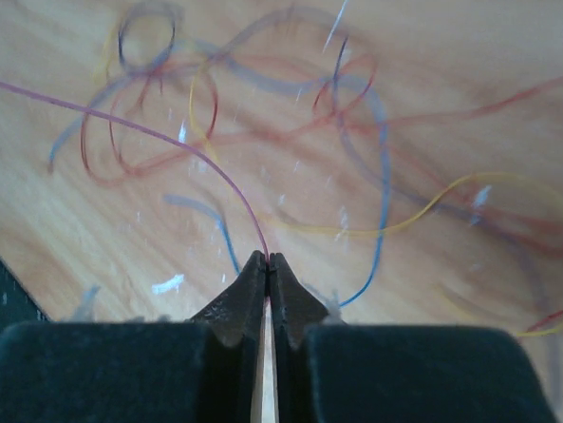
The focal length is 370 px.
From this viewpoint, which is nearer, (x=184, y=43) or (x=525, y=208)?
(x=525, y=208)

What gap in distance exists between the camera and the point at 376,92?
0.940ft

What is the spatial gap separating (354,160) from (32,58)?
42.8 centimetres

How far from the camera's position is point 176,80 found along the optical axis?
0.358 m

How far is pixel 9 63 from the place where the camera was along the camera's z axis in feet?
1.516

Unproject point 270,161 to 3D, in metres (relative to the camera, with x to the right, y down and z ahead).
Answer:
(-0.010, -0.042, 0.307)

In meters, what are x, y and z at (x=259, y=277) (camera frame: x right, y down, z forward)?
(-0.007, 0.020, 0.115)

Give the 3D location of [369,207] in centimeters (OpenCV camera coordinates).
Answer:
(6.4, -0.3, 27.2)

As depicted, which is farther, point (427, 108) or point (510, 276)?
point (427, 108)

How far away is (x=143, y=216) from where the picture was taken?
0.342 meters

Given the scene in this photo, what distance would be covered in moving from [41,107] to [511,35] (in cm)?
47.3

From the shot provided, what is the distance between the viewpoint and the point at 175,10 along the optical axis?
376 millimetres

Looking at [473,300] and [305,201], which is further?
[305,201]

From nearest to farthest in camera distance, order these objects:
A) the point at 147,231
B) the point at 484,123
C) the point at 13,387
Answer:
the point at 13,387
the point at 484,123
the point at 147,231

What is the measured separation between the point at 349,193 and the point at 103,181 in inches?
9.81

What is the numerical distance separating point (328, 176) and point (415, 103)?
0.273 ft

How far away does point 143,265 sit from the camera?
0.332 metres

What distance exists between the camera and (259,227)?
30.0 cm

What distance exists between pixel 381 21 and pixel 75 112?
0.329 metres

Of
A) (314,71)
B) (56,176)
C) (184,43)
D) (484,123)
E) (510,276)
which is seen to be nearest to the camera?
(510,276)

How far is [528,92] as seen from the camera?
0.250 m

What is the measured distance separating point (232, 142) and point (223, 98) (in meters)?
0.045

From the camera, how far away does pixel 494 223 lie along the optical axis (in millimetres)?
243
